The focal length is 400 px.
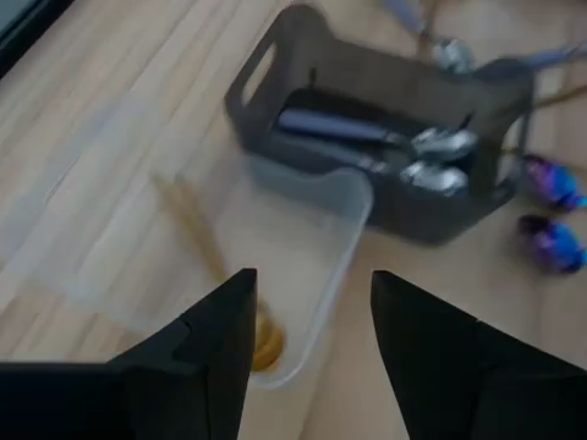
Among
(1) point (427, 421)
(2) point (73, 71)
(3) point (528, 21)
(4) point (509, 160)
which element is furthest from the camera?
(3) point (528, 21)

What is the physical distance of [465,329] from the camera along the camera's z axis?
7.2 cm

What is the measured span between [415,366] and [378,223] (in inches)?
8.89

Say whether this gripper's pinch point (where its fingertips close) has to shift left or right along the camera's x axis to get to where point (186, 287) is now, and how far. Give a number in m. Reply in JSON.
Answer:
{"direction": "left", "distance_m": 0.085}

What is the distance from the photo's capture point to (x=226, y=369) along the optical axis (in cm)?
7.1

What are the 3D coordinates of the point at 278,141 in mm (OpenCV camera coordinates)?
(-10, -51, 255)

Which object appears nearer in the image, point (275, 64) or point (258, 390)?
point (258, 390)

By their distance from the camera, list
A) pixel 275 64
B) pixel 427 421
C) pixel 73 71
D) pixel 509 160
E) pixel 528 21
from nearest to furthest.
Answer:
pixel 427 421
pixel 509 160
pixel 275 64
pixel 73 71
pixel 528 21

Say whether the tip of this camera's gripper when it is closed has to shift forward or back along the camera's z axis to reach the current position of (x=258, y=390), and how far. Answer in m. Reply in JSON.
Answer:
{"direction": "forward", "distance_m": 0.145}

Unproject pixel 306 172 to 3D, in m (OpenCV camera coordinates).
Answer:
(0.008, -0.032, 0.267)

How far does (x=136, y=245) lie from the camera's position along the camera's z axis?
0.30 meters

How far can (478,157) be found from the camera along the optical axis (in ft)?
1.07

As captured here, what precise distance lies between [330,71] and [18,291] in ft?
1.01

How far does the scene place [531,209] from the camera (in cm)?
31.9

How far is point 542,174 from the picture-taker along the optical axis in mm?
310

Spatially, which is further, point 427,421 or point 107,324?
point 107,324

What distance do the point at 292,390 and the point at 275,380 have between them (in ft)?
0.04

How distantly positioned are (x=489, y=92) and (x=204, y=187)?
24.0 cm

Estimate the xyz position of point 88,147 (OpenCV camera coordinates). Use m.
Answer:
(-0.181, -0.064, 0.345)

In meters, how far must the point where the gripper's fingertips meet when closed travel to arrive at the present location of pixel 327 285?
0.18

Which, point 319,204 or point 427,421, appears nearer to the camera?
point 427,421

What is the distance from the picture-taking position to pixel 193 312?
77 mm

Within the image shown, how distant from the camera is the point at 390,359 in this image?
0.09m

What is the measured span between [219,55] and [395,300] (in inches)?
14.74

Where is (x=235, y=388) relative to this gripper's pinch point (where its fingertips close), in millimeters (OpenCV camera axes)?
(-19, 14, -30)

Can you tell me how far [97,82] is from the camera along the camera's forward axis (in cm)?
38.2

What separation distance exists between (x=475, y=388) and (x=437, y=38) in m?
0.42
